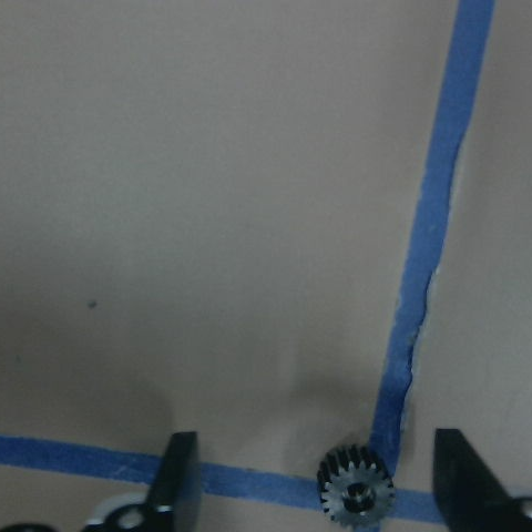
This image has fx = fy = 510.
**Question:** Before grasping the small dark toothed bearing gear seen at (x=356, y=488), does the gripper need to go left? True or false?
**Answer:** false

